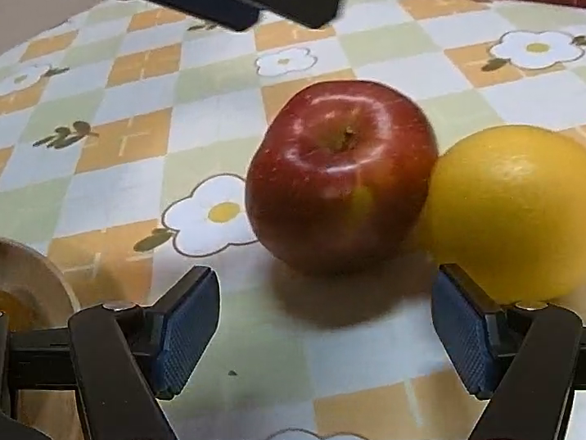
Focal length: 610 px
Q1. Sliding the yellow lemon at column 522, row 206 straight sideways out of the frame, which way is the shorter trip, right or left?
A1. Right

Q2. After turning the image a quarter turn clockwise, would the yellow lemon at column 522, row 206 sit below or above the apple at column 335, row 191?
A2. Below

